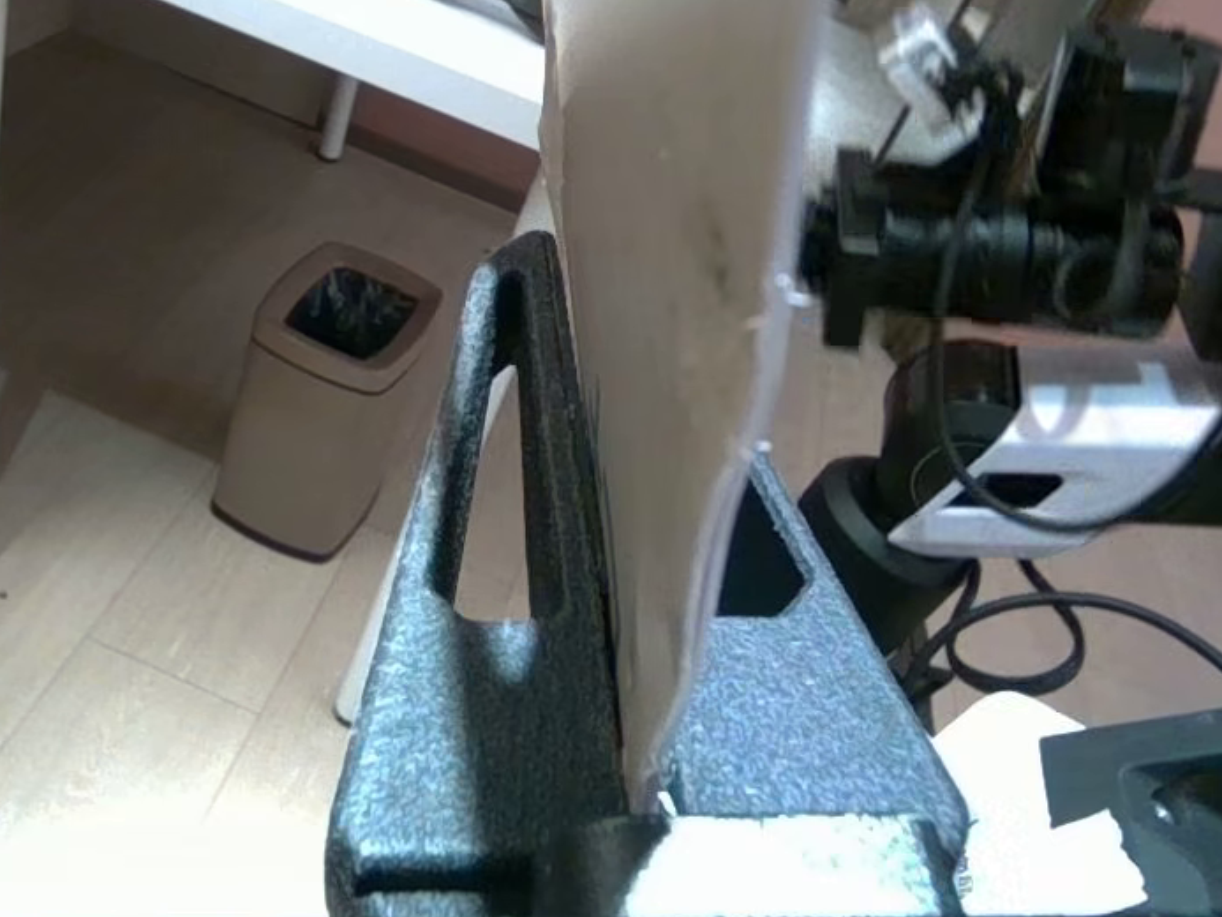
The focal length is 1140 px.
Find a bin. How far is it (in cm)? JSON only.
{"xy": [321, 399], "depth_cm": 117.8}
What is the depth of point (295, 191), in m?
1.911
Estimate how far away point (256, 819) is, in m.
1.057
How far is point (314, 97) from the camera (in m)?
2.068
